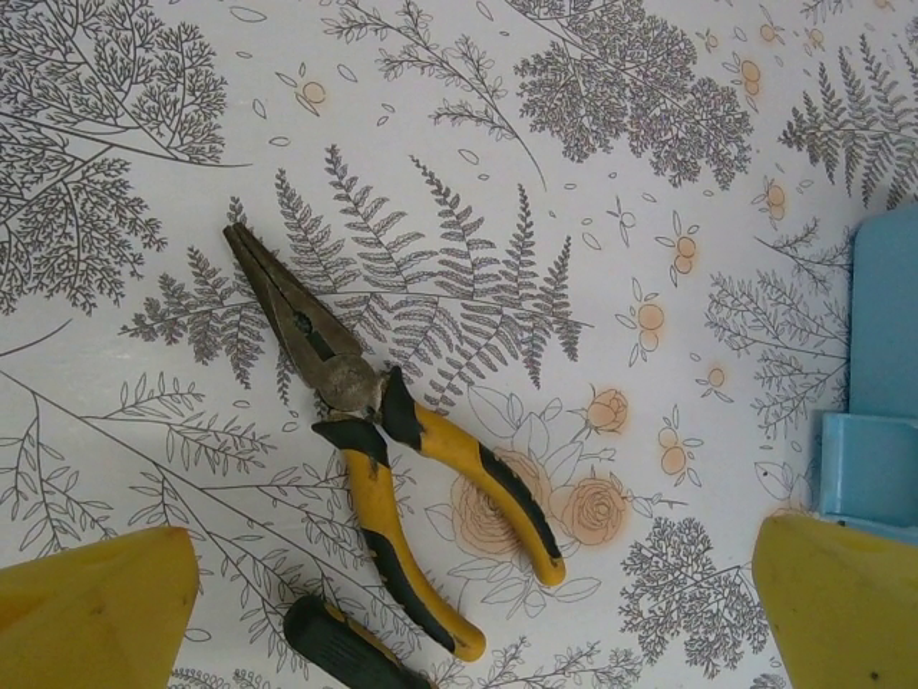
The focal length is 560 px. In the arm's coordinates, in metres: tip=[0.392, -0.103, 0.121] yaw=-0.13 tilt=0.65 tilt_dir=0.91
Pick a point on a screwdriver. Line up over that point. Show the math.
Screwdriver: at (320, 632)
Going straight down, the gripper lands at: (369, 480)
Gap right in the image: about -0.014 m
Gap up in the image: about -0.044 m
Image right, in the arm's axes = (cos(yaw), sin(yaw)) = (cos(-0.13), sin(-0.13)) = (0.992, -0.130)
Image up, in the arm's axes = (-sin(yaw), cos(yaw)) = (0.130, 0.992)
Move = gap right * image right + gap up * image up = -0.014 * (0.992, -0.130) + (-0.044) * (0.130, 0.992) = (-0.020, -0.042) m
Target = tip + move = (0.392, -0.103) + (-0.020, -0.042) = (0.372, -0.145) m
Distance to move = sqrt((-0.020)^2 + (-0.042)^2) = 0.047 m
Lined up before moving (within 0.02 m)? 0.047 >= 0.02, so no
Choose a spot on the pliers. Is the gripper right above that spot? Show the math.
Pliers: at (365, 398)
Going straight down, the gripper lands at: (369, 480)
Gap right in the image: about -0.001 m
Gap up in the image: about 0.026 m
Image right, in the arm's axes = (cos(yaw), sin(yaw)) = (cos(-0.13), sin(-0.13)) = (0.992, -0.130)
Image up, in the arm's axes = (-sin(yaw), cos(yaw)) = (0.130, 0.992)
Move = gap right * image right + gap up * image up = -0.001 * (0.992, -0.130) + 0.026 * (0.130, 0.992) = (0.002, 0.026) m
Target = tip + move = (0.392, -0.103) + (0.002, 0.026) = (0.394, -0.077) m
Distance to move = sqrt(0.002^2 + 0.026^2) = 0.026 m
Lined up (within 0.02 m)? 0.026 >= 0.02, so no
